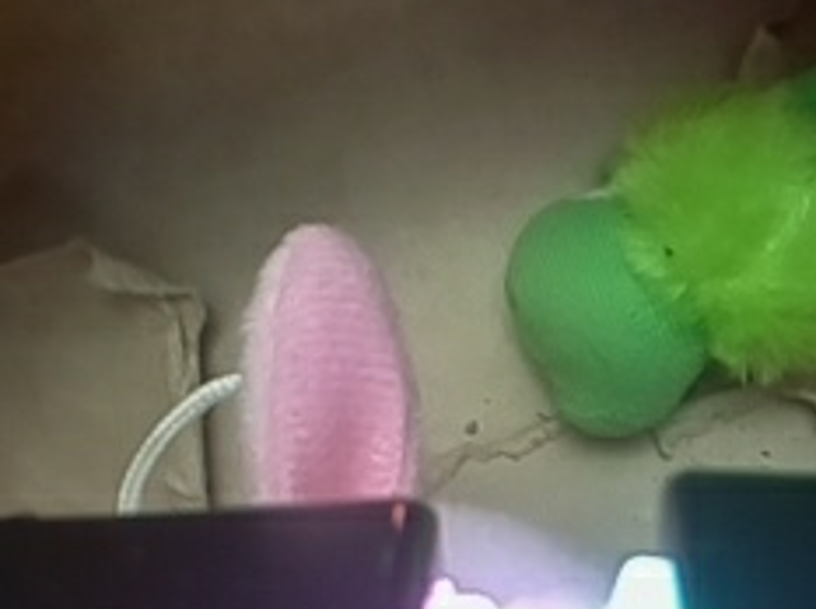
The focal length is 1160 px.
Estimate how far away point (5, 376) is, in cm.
20.8
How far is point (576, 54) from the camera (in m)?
0.21
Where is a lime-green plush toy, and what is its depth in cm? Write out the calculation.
Pixel: (744, 243)
Opposite edges: (698, 99), (787, 372)
Apparent size = √((787 − 698)² + (372 − 99)²) = 287 px
Real size ≈ 4.2 cm
Distance from the camera = focal length × real size / apparent size = 1160 × 4.2 / 287 = 17.0 cm
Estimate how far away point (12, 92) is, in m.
0.20
